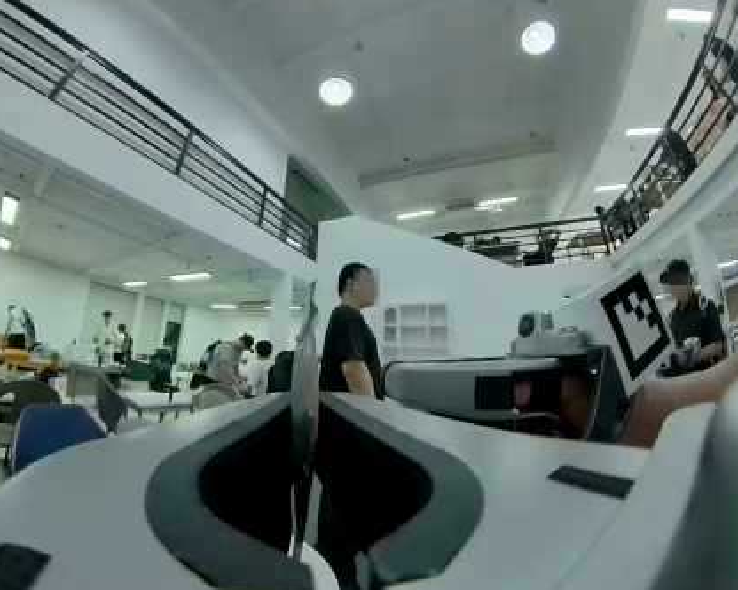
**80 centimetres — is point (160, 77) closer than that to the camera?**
no

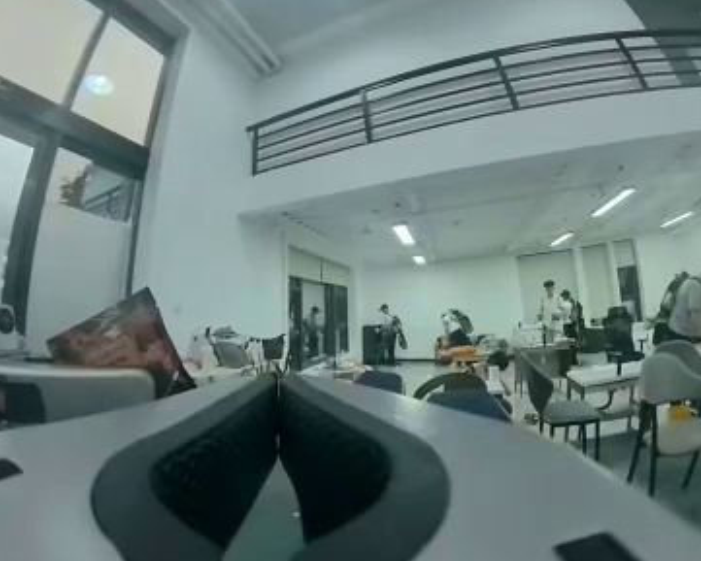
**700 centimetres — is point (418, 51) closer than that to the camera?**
yes

